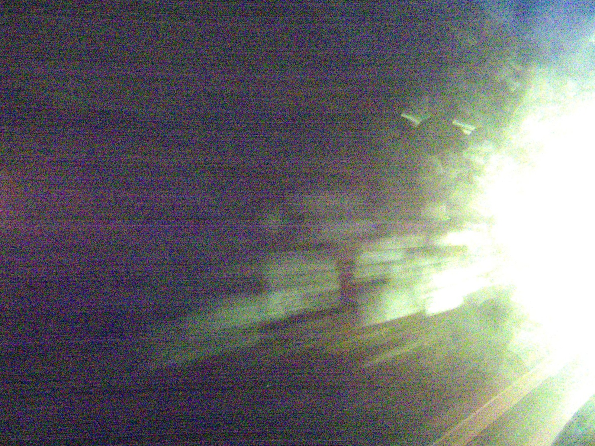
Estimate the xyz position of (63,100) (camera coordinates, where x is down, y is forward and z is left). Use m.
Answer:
(-0.89, 2.79, 1.76)

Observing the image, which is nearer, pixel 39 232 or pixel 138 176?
pixel 39 232

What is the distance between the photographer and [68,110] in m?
2.76

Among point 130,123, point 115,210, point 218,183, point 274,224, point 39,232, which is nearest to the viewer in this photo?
point 39,232

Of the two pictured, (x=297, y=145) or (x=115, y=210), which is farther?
(x=297, y=145)

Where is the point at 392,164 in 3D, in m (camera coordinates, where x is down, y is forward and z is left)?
(-0.80, 5.26, -1.37)

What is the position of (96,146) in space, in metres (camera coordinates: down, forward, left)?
(-0.56, 2.83, 1.54)

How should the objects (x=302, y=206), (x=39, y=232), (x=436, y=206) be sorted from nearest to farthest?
(x=39, y=232) → (x=302, y=206) → (x=436, y=206)

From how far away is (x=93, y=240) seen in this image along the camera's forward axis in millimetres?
2695

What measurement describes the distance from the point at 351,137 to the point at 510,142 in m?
6.18

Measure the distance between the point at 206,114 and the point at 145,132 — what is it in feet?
1.97

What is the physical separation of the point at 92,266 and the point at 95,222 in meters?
0.34

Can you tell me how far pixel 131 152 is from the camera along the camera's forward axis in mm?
3119

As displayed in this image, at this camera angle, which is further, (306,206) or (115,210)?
(306,206)

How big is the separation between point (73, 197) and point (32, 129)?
52 centimetres

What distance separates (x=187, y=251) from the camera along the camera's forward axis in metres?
3.03

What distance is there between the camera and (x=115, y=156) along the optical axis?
9.73 feet

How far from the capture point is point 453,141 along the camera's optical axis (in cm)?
694

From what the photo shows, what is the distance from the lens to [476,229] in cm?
668

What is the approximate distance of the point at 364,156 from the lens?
192 inches

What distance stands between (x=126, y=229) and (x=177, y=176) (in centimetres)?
63

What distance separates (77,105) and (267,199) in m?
1.77

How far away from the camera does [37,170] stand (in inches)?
99.2
